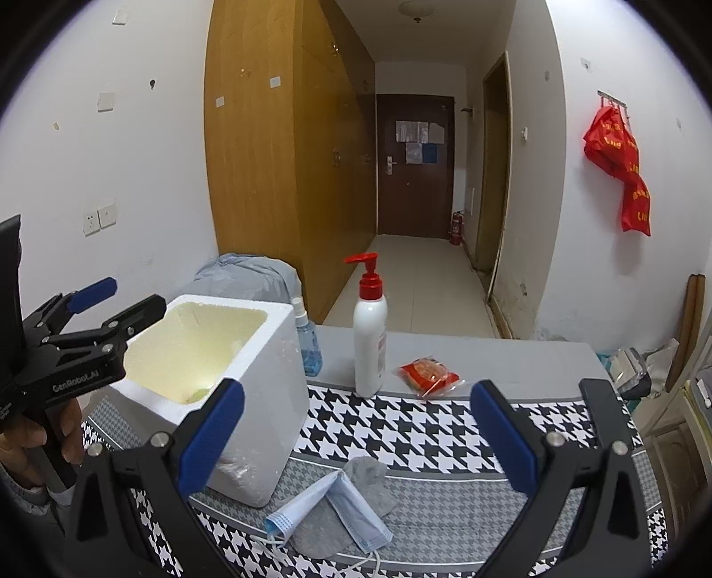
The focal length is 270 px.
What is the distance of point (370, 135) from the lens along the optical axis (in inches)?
113.57

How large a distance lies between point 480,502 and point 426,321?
172.1 centimetres

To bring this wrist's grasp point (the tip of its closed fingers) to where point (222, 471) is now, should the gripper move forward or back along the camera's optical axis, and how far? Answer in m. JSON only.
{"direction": "forward", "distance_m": 0.042}

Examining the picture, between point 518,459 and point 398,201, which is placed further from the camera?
point 398,201

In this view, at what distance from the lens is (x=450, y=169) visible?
10.412 ft

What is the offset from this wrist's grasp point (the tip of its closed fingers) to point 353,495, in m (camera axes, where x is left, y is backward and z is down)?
(0.003, -0.073, 0.139)

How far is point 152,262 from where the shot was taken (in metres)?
1.043

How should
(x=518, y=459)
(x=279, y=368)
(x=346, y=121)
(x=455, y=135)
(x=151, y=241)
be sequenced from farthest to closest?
(x=455, y=135) > (x=346, y=121) > (x=151, y=241) > (x=279, y=368) > (x=518, y=459)

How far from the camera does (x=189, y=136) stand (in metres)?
1.076

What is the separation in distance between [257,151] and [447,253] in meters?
2.529

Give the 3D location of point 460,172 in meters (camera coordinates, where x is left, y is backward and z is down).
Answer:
(-1.392, -3.156, -1.746)

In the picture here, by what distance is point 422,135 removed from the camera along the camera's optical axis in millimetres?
3030

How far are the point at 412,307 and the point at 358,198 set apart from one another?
1.248 m

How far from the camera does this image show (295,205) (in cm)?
130.9

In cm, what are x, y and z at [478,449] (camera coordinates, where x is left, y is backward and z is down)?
(-15.2, -28.0, 18.3)

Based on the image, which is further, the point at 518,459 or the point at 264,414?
the point at 264,414

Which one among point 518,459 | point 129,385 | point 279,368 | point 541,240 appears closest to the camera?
point 518,459

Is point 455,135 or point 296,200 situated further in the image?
point 455,135

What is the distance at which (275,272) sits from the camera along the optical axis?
136.7 cm

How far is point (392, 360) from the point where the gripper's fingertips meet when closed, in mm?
324

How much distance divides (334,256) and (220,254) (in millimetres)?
851

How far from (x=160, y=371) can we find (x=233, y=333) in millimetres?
111

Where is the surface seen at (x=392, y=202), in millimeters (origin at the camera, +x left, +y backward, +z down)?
(-494, -3577, -1396)

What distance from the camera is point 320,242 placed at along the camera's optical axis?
1.705m

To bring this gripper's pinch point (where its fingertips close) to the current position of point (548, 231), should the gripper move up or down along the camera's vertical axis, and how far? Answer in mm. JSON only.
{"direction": "up", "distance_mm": 385}

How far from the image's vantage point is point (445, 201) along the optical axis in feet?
11.163

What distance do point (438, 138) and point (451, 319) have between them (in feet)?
8.424
